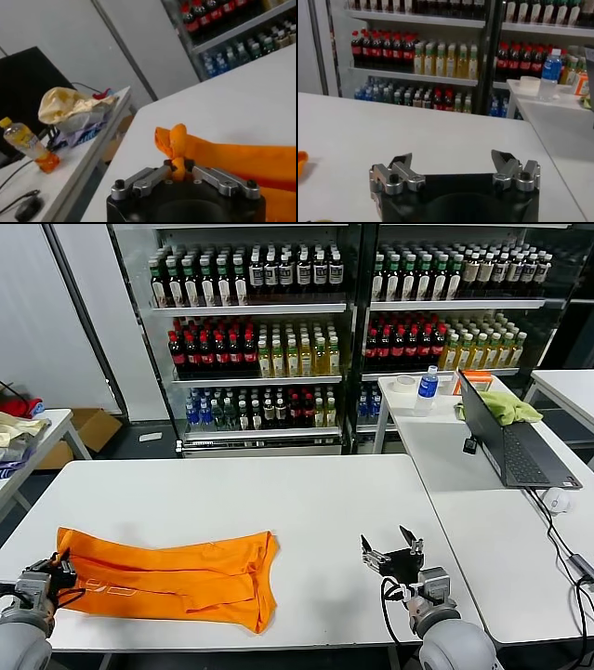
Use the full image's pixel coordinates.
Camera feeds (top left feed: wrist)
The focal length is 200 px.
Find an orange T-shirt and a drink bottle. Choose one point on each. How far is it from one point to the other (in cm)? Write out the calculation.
Orange T-shirt: pixel (263, 166), depth: about 26.2 cm
Drink bottle: pixel (28, 145), depth: about 65.5 cm
Gap in the image plane: about 58.7 cm
Depth gap = 65.5 - 26.2 = 39.3 cm
Straight-line distance = sqrt(gap in the image plane^2 + depth gap^2) = sqrt(58.7^2 + 39.3^2) = 70.6 cm
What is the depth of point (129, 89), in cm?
104.1
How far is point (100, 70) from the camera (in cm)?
209.1
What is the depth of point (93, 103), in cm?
82.1
